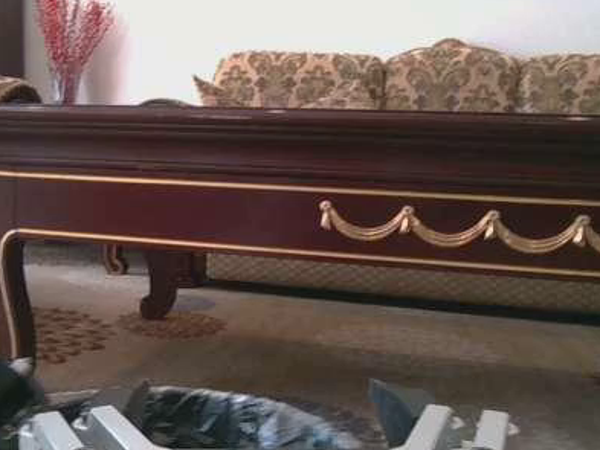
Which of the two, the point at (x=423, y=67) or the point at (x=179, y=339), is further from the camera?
The point at (x=423, y=67)
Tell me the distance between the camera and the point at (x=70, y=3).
About 3.04 meters
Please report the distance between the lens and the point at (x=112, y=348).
About 1.34 meters
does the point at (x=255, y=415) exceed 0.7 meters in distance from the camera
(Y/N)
N
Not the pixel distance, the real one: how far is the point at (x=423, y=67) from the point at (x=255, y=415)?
About 2.41 meters
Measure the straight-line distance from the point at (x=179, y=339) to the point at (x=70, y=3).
About 2.31 meters
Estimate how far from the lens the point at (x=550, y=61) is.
About 2.51 meters
